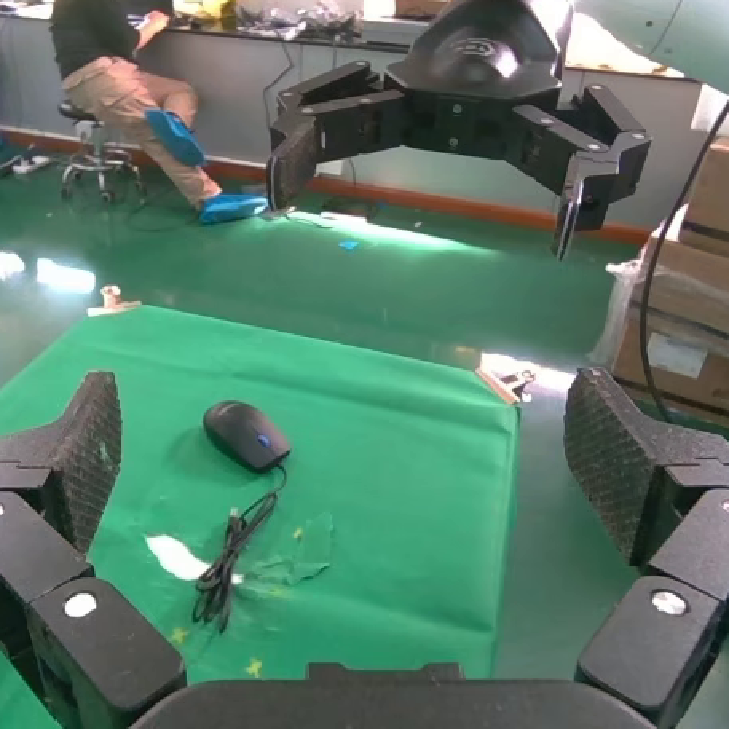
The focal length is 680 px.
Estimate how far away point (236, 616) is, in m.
0.519
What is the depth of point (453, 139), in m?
0.305
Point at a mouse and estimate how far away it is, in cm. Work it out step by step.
Position in the image: (246, 434)
Edge pixels: (215, 405), (275, 465)
Size in the image = √((275 − 215)² + (465 − 405)²) = 85 px
Actual size ≈ 8.5 cm
Depth = focal length × actual size / size in the image = 680 × 8.5 / 85 = 68.0 cm
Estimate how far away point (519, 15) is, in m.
0.330
